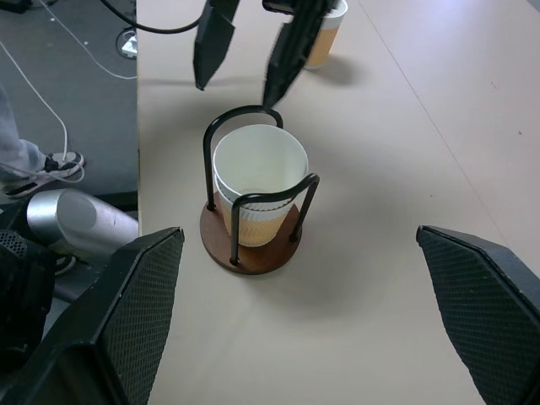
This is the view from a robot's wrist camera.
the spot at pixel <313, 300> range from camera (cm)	31.9
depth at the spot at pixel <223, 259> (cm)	32.2
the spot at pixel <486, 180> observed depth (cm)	42.8
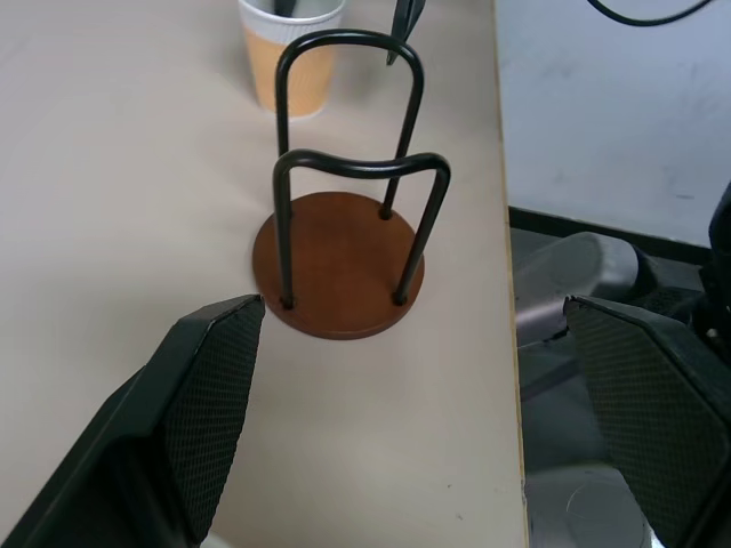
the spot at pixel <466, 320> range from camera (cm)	27.5
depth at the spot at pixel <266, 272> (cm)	26.8
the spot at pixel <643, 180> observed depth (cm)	91.9
